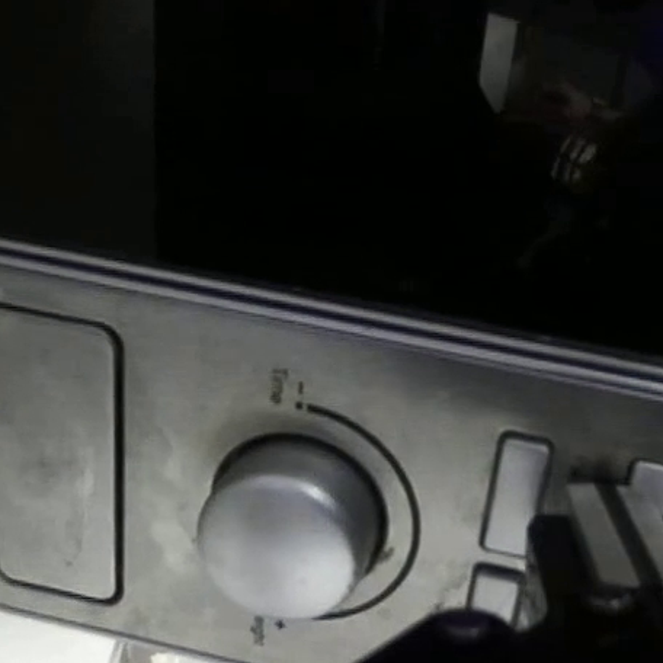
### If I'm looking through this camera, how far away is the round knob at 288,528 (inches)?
7.3

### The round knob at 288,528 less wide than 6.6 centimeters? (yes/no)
yes

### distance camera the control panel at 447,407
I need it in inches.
7.2

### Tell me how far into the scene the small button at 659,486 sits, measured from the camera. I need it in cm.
17.6

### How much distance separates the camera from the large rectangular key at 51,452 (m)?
0.208

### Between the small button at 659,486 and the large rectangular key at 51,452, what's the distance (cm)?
11.6

